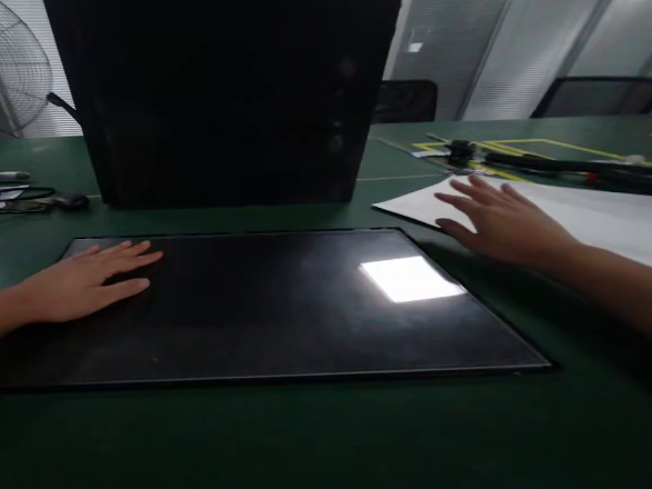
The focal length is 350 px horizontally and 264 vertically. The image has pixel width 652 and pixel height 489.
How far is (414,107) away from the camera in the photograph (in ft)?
6.916

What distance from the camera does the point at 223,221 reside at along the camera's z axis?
503mm

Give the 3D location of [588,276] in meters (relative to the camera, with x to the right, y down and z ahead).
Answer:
(0.225, 0.033, 0.412)

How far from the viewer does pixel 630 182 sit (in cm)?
81.3

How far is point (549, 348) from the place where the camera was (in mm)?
369

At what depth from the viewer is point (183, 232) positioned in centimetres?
46.5

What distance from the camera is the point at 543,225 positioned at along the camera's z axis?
0.460 meters

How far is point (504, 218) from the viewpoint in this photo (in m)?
0.471

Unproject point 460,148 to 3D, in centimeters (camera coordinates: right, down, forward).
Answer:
(29.5, -30.6, 91.1)

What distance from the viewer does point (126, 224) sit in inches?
18.01

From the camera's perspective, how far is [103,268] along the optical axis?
320 millimetres
